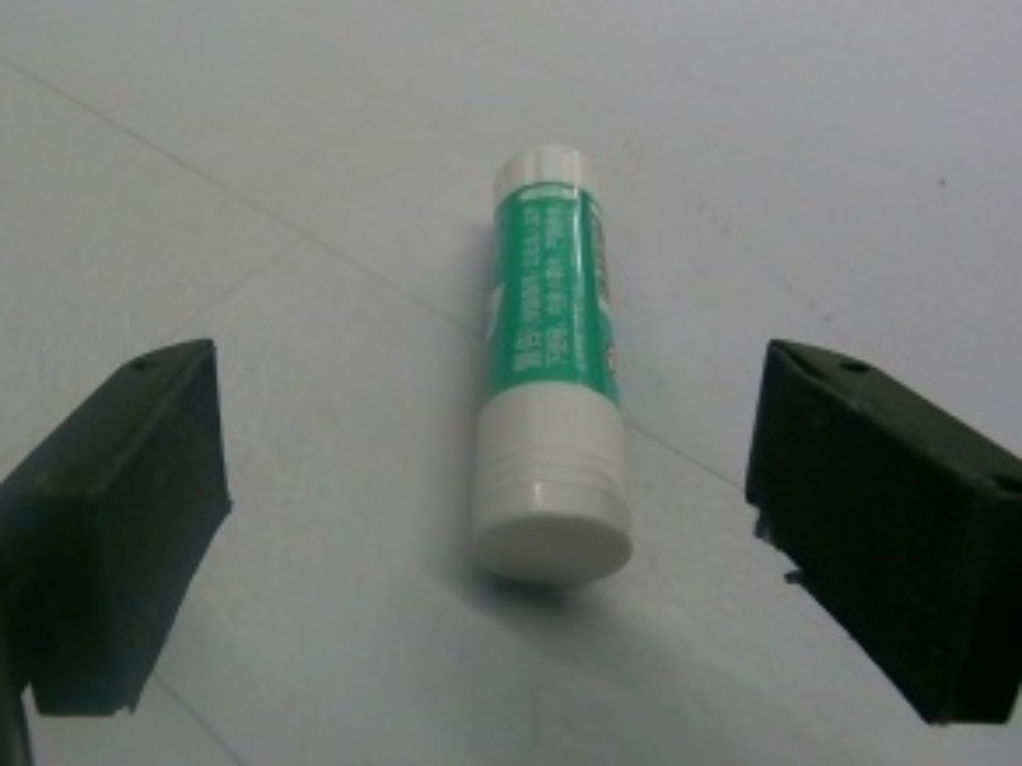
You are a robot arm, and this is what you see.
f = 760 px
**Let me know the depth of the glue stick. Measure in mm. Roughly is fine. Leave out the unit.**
119

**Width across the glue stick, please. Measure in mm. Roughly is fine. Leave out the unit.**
22

